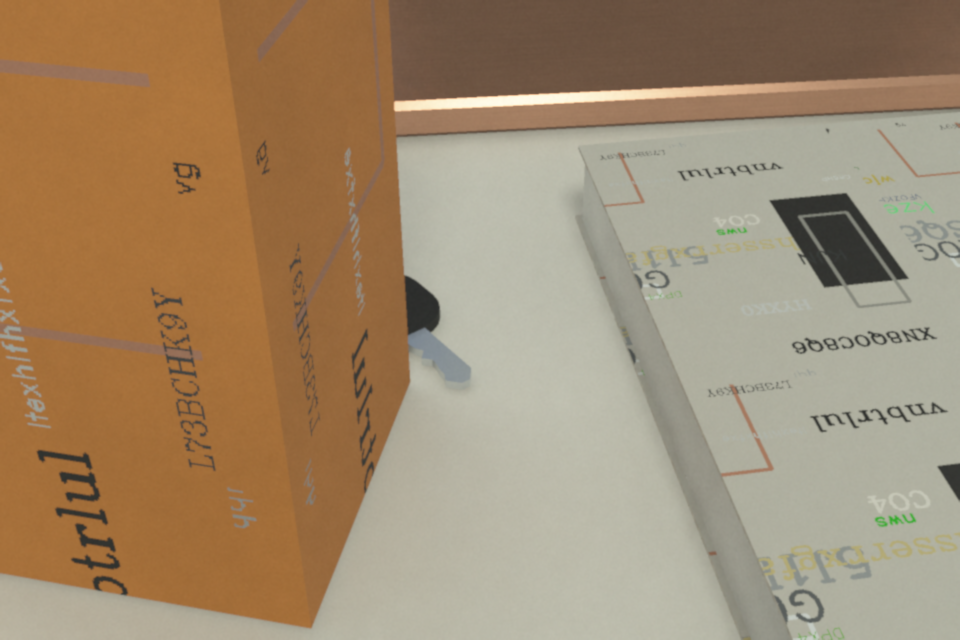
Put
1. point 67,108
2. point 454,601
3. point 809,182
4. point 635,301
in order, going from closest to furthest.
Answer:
point 67,108, point 454,601, point 635,301, point 809,182

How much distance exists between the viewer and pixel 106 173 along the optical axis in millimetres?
173

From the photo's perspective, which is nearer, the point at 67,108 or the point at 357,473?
the point at 67,108

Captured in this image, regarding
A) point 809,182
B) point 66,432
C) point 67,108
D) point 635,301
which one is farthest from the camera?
point 809,182

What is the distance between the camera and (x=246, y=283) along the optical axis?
0.591 ft

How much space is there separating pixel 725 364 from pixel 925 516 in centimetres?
5.1

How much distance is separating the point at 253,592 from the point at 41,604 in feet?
0.142

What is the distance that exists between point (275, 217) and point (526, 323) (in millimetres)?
127

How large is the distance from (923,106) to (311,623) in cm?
25.7

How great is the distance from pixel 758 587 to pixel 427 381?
0.096 meters

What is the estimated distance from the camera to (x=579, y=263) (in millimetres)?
321

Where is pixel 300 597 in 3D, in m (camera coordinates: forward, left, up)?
(0.224, 0.033, -0.050)

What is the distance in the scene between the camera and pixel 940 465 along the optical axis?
0.230 metres

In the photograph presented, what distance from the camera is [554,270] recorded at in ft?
1.045

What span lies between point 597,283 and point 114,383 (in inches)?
5.76

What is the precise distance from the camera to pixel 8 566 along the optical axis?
23.8 cm

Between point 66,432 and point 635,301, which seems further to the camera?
point 635,301

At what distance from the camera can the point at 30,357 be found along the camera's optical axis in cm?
20.0

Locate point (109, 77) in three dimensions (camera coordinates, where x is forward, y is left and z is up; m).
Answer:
(0.163, 0.049, 0.032)

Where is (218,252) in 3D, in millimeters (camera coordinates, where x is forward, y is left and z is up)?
(178, 38, 10)

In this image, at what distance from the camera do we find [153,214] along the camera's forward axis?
0.577 feet

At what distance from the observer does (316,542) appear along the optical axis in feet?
0.738
